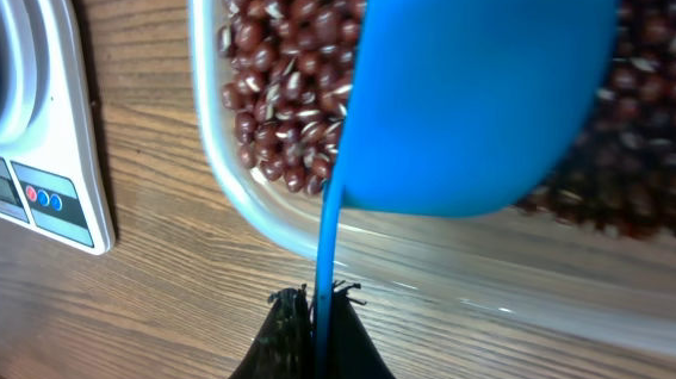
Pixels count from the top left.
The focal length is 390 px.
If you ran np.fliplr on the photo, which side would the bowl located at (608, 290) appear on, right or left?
left
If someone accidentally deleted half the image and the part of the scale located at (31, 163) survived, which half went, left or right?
right
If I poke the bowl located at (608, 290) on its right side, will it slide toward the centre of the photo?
yes
